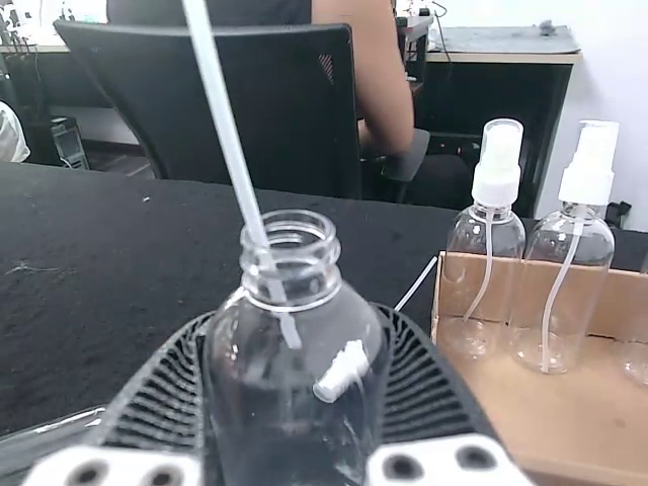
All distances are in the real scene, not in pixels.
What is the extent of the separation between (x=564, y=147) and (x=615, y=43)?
43.2 cm

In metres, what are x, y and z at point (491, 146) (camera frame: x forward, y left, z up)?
(0.255, -0.096, 0.051)

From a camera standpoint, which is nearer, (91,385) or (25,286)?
(91,385)

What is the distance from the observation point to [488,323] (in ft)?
0.93

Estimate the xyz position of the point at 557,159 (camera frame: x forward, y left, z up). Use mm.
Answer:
(2028, -1049, 347)

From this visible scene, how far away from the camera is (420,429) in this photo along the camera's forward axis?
8.7 centimetres

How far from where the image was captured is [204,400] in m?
0.10

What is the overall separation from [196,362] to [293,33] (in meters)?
0.53

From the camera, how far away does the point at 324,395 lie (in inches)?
3.89

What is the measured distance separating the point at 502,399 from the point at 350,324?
0.19 meters

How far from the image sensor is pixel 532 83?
1874 mm

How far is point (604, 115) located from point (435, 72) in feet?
2.25

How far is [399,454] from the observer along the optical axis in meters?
0.08

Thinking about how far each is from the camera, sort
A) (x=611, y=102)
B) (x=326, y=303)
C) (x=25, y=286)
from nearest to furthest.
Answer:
(x=326, y=303) < (x=25, y=286) < (x=611, y=102)

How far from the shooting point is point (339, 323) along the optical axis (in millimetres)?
103

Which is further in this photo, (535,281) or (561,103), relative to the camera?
(561,103)

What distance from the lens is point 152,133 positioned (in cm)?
70.4
